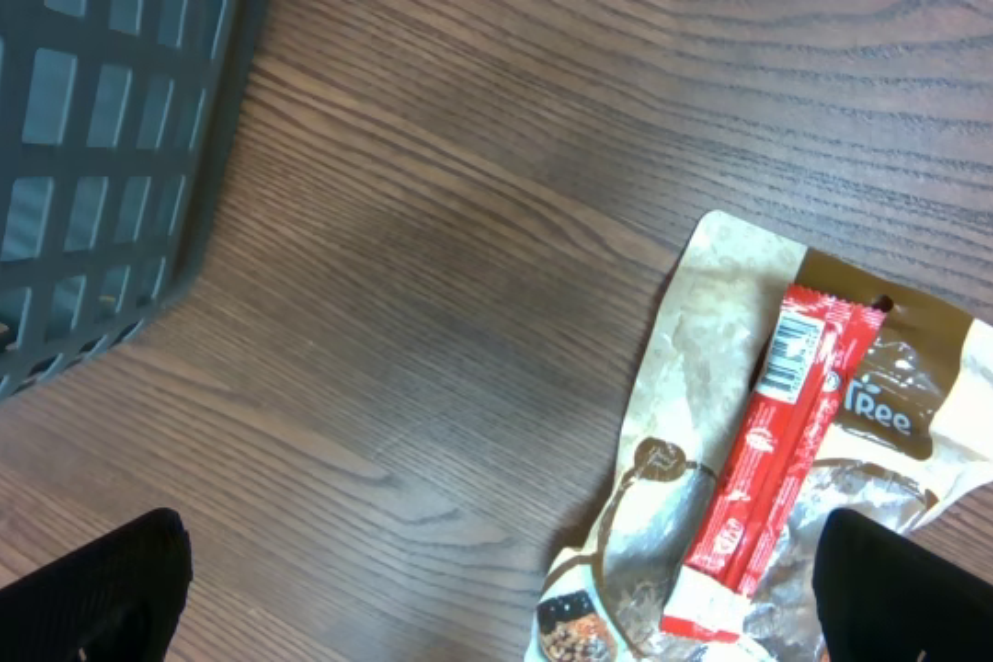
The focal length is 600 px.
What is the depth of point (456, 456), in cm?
29.9
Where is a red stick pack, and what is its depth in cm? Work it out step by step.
Pixel: (826, 330)
Endpoints: (730, 454), (801, 483)
Span in the image = √((801 − 730)² + (483 − 454)²) = 77 px
Actual span ≈ 2.8 cm
Distance from the camera = focal length × actual span ÷ span in the image = 600 × 2.8 ÷ 77 = 21.8 cm
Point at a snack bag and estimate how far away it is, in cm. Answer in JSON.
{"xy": [936, 429], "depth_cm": 22.8}
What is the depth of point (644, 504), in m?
0.274
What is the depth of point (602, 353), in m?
0.272
